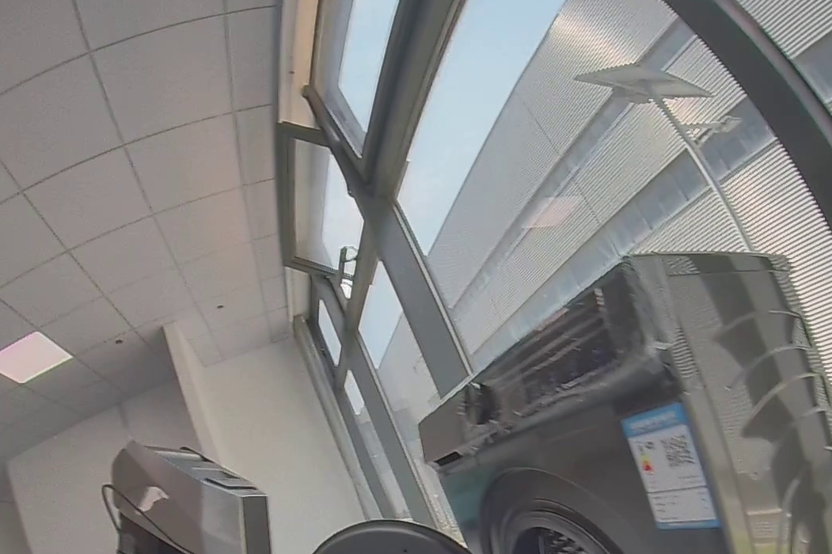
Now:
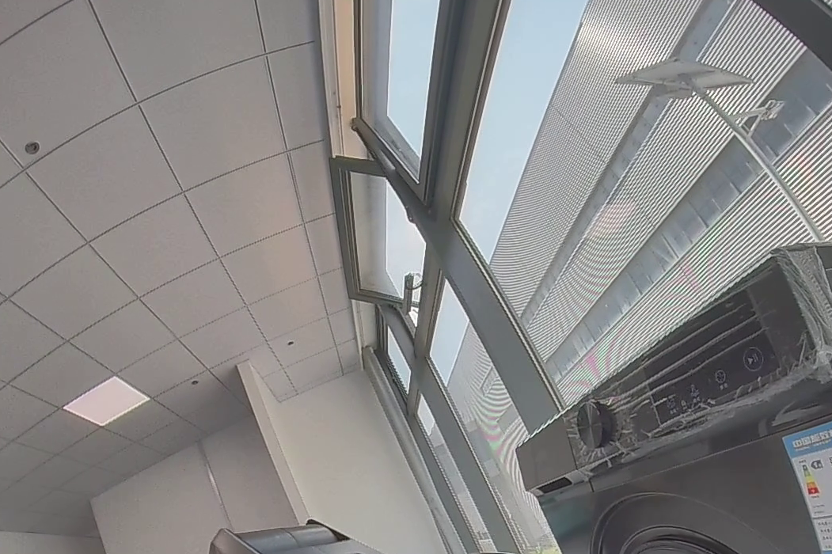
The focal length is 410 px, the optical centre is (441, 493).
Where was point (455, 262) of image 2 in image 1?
[388, 239]
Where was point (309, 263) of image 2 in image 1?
[246, 226]
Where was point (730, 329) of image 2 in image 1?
[583, 324]
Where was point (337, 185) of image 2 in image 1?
[281, 151]
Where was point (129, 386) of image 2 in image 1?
[51, 342]
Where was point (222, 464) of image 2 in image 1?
[142, 428]
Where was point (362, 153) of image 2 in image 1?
[309, 121]
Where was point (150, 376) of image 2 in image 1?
[74, 333]
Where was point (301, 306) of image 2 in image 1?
[234, 270]
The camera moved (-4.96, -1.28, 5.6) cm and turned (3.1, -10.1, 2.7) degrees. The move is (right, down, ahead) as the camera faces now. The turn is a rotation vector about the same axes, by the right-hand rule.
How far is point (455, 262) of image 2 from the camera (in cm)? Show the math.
In image 1: (388, 239)
Lens distortion: too large to triangulate
Estimated depth ≈ 176.1 cm
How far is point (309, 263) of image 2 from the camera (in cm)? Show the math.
In image 1: (246, 226)
Lens distortion: too large to triangulate
Estimated depth ≈ 289.5 cm
